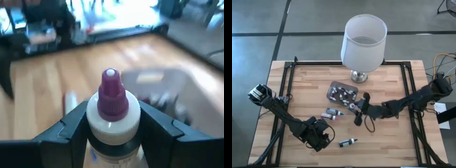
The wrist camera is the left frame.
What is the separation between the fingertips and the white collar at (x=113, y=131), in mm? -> about 34 millimeters
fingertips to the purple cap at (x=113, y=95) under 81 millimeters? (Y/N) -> Y
